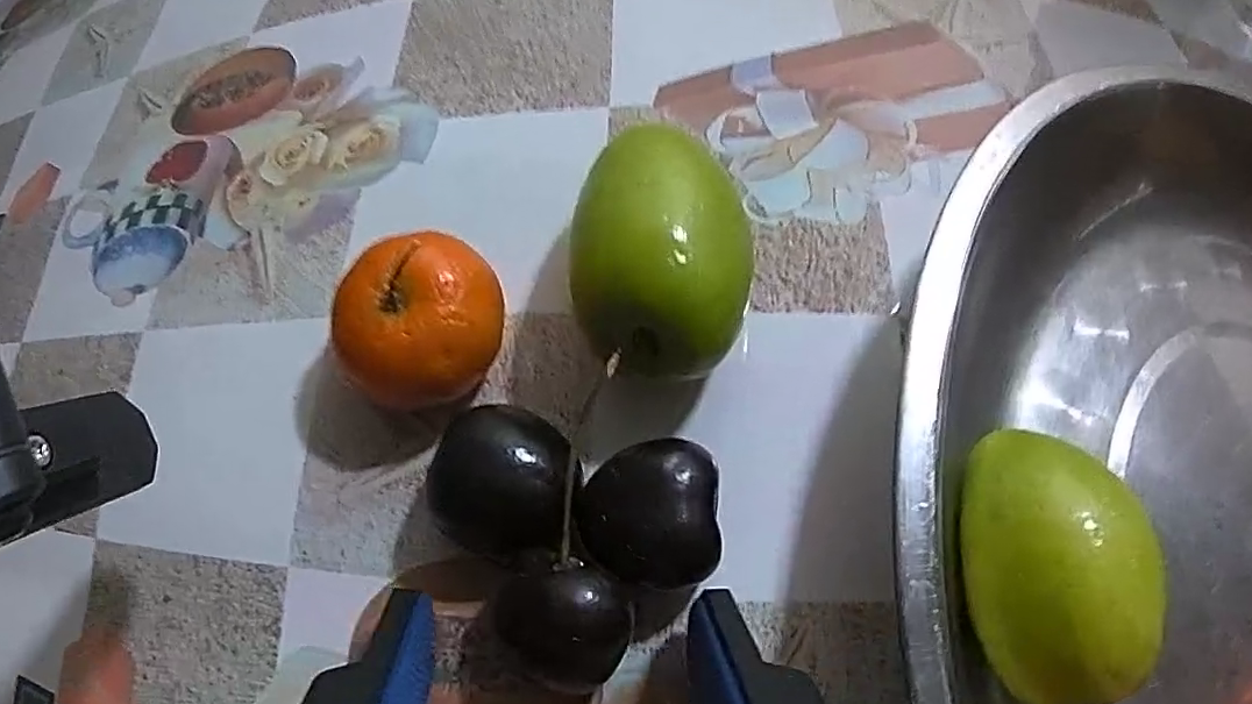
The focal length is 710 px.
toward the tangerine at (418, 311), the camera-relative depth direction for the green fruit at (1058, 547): farther
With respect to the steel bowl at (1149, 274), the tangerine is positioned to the left in the frame.
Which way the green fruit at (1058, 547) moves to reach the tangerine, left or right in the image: left.
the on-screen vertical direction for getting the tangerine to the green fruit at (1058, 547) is down
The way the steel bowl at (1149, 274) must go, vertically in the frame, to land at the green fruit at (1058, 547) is down.
